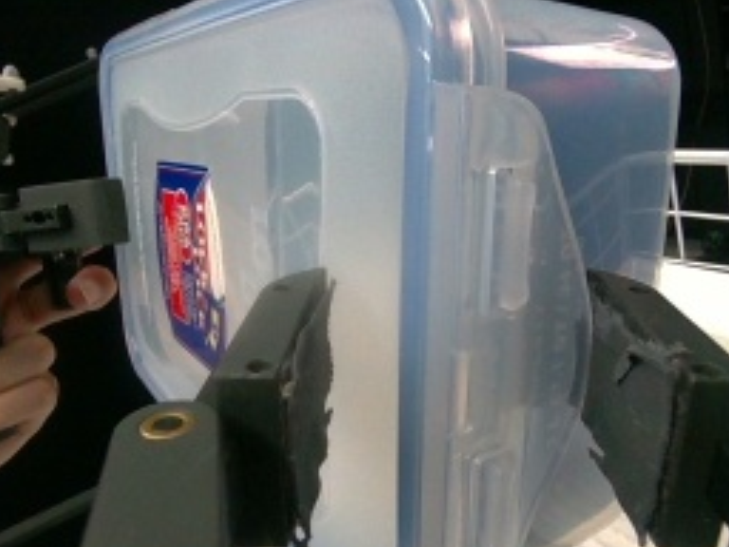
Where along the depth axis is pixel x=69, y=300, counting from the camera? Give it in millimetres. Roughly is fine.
278 millimeters.
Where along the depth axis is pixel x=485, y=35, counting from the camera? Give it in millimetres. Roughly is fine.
77 millimeters.
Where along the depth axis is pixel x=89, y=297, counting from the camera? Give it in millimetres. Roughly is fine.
278 millimeters.
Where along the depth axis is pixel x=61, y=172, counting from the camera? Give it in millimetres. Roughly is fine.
1125 millimeters.
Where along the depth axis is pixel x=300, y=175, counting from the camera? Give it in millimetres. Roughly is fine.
117 millimeters.
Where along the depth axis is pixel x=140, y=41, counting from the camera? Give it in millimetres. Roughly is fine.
214 millimeters.
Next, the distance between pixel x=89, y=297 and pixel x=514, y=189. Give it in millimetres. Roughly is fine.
Close to 242 millimeters.
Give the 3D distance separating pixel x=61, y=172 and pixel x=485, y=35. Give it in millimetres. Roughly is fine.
1193 millimeters or so.
